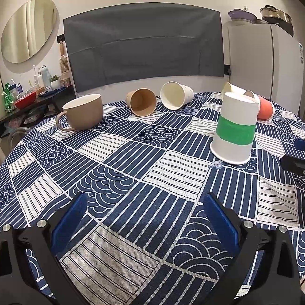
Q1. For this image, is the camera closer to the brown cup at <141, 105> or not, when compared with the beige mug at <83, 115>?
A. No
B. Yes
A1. A

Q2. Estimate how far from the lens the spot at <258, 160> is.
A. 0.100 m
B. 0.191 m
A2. B

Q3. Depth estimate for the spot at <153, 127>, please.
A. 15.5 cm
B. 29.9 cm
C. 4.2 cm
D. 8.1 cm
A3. B

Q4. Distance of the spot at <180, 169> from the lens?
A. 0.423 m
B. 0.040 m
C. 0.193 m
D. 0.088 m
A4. C

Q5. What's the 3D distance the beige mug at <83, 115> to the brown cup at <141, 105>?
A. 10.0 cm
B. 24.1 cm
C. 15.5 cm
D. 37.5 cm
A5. C

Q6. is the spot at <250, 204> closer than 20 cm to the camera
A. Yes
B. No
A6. A

